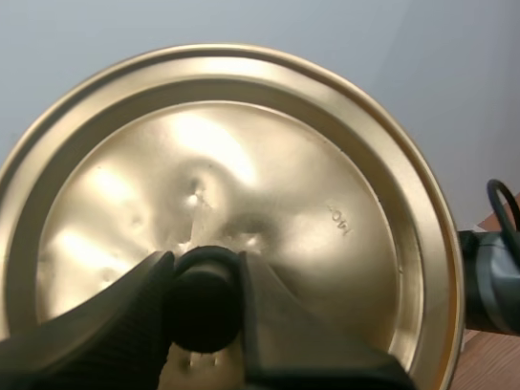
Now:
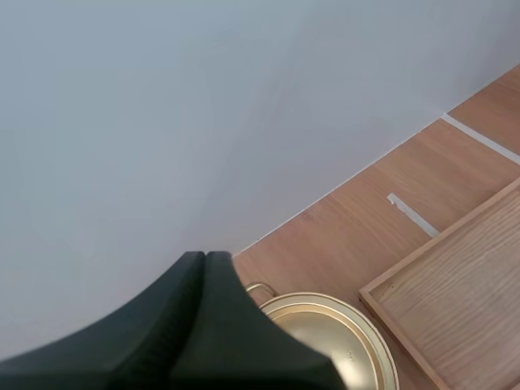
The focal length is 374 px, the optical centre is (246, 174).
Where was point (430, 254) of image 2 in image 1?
[472, 346]
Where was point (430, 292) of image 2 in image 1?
[475, 380]
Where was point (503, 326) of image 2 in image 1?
out of view
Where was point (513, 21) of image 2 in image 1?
[510, 149]
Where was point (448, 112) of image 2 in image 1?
[478, 224]
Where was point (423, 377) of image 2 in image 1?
out of view
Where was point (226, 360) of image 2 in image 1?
on the gripper
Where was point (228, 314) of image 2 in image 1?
on the gripper
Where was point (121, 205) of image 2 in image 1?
hidden
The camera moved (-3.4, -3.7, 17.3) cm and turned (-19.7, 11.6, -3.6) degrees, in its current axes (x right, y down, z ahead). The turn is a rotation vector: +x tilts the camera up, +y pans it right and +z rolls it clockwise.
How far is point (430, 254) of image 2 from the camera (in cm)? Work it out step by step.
Match in image 1: (472, 346)
Lens distortion: small
With the camera's turn undone = (472, 346) rotated by (19.7, -11.6, 3.6) degrees = (359, 208)
Parallax in x = 359 - 430 = -71 px
Pixels from centre = 359 - 246 = 113 px
Depth = (focal length × move right - pixels from centre × move ahead) / parallax = (374 × (-3.4) - 113 × 17.3) / (-71) = (-1271.6 - 1954.9) / (-71) = -3226.5 / (-71) = 45.4 cm
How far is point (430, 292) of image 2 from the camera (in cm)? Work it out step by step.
Match in image 1: (475, 380)
Lens distortion: small
With the camera's turn undone = (475, 380) rotated by (19.7, -11.6, 3.6) degrees = (355, 233)
Parallax in x = 355 - 430 = -75 px
Pixels from centre = 355 - 246 = 109 px
Depth = (focal length × move right - pixels from centre × move ahead) / parallax = (374 × (-3.4) - 109 × 17.3) / (-75) = (-1271.6 - 1885.7) / (-75) = -3157.3 / (-75) = 42.1 cm
